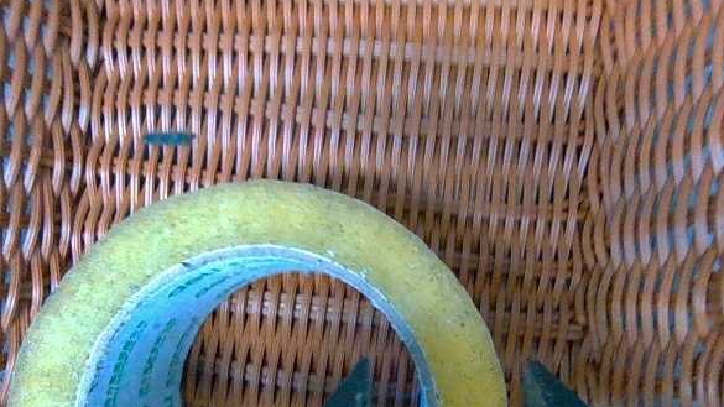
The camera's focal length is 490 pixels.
The separation between the fingertips and the basket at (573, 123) measures 0.101 m.
